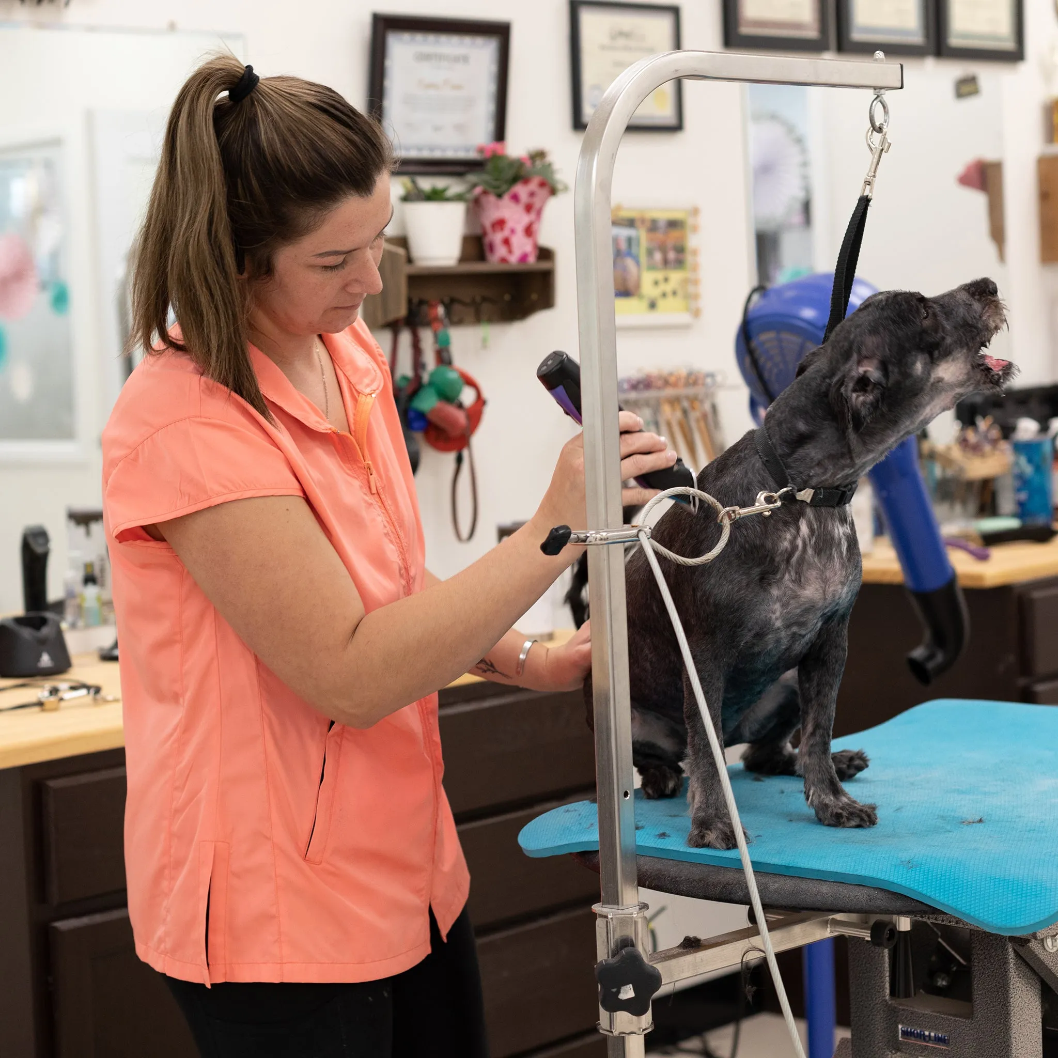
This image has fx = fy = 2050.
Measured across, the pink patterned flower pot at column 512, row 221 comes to 0.11 m.
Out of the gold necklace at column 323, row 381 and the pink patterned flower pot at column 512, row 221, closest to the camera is the gold necklace.
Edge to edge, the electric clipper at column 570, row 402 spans 0.05 m.
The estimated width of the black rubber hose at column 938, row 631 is 0.05 m.
